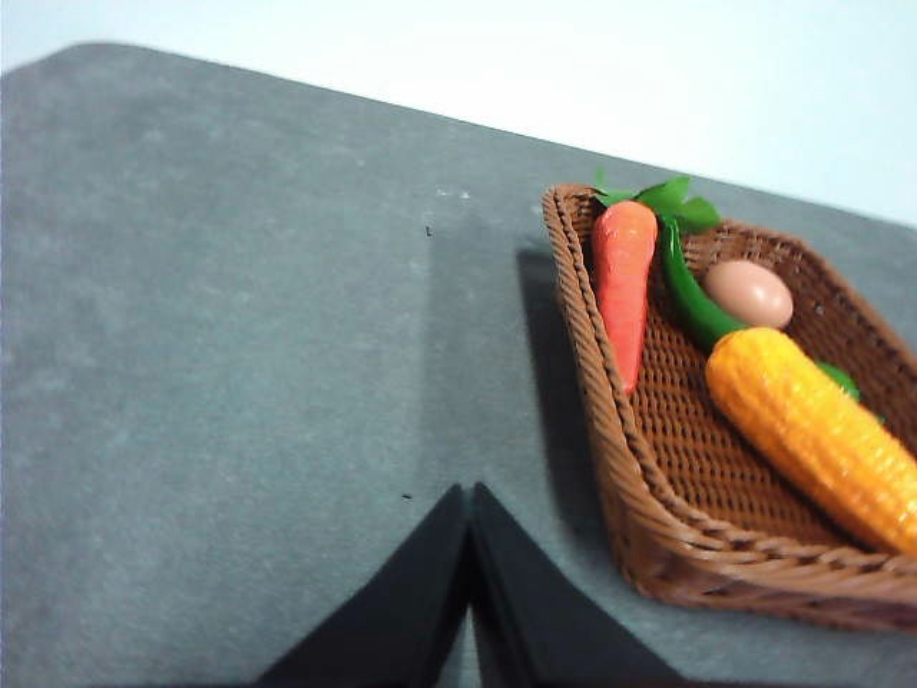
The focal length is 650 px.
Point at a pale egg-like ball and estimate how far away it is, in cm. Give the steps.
Location: (750, 293)
Endpoints: (711, 266), (790, 319)
Apparent span = sqrt((790 - 711)^2 + (319 - 266)^2) = 95 px
True span: about 5.9 cm
Distance from the camera = focal length * true span / apparent span = 650 * 5.9 / 95 = 40.4 cm
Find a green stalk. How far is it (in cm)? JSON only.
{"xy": [689, 293], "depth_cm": 41.5}
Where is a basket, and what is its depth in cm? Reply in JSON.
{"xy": [651, 516], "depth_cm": 20.9}
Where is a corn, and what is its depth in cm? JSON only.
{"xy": [815, 427], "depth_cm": 29.8}
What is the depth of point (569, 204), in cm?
42.8
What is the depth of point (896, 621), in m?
0.26
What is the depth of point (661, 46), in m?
0.67
